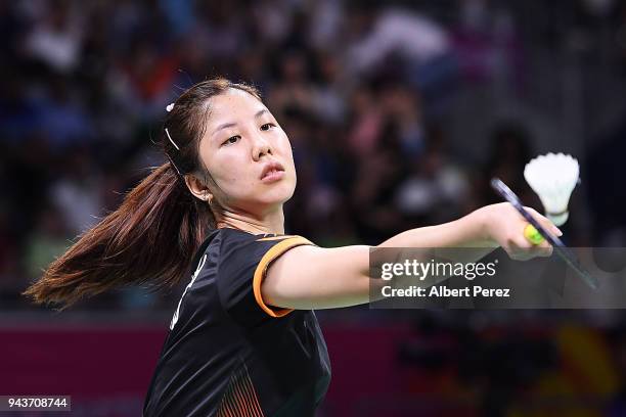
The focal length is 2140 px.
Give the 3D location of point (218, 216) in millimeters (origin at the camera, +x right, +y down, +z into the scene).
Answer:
(-257, 21, 5809)

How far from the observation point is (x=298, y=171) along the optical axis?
13750mm

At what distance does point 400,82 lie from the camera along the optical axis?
1543 cm

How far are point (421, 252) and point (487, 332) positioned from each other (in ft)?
23.8

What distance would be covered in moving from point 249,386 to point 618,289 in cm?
92

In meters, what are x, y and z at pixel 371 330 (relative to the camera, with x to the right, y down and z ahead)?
(0.32, 0.67, 11.73)

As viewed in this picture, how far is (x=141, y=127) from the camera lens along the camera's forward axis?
1417 centimetres

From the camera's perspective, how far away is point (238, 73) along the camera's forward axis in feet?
47.4

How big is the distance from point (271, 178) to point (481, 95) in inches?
439

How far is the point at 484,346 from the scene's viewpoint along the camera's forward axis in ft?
37.1

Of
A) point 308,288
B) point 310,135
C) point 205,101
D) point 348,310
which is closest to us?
point 308,288

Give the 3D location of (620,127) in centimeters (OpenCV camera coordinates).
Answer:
(226, -60, 1572)

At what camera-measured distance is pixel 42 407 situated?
715 centimetres

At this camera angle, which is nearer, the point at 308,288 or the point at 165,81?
the point at 308,288

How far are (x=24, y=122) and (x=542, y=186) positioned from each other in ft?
34.0

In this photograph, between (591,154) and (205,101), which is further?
(591,154)

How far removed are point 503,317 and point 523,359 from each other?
2.12 ft

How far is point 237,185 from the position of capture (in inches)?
213

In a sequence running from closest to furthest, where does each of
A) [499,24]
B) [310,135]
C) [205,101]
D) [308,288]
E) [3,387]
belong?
[308,288], [205,101], [3,387], [310,135], [499,24]

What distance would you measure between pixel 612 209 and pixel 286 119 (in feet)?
8.24

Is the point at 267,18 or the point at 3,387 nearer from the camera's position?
the point at 3,387

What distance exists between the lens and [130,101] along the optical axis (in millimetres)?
14687

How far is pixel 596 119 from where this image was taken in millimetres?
16406
